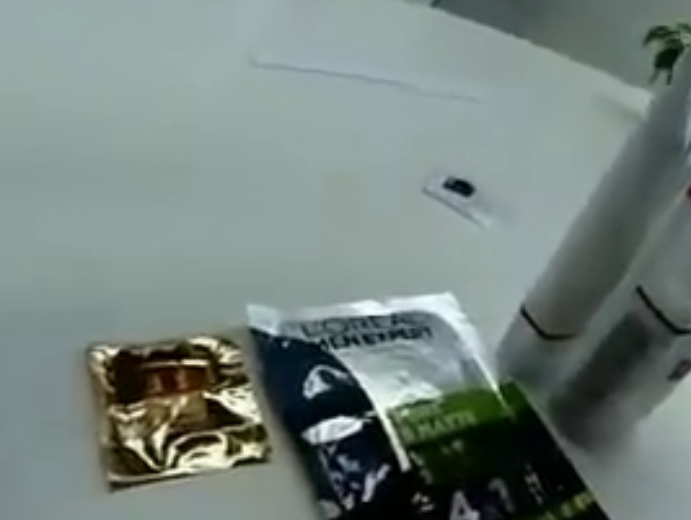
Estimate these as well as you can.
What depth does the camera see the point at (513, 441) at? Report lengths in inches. 8.8
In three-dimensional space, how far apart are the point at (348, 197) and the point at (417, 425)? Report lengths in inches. 7.0
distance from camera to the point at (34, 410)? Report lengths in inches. 7.0
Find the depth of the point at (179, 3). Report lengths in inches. 24.6
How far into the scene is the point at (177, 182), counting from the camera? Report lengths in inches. 12.4
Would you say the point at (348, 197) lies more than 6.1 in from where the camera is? yes
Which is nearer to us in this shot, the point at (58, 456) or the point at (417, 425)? point at (58, 456)
